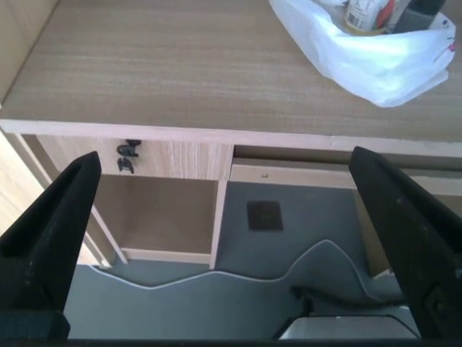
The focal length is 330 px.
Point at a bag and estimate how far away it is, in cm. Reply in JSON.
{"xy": [388, 67], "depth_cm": 36.8}
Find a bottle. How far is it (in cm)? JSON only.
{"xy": [377, 13], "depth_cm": 47.8}
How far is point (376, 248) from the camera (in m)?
0.992
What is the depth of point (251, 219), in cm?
109.4
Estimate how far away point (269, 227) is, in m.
1.079
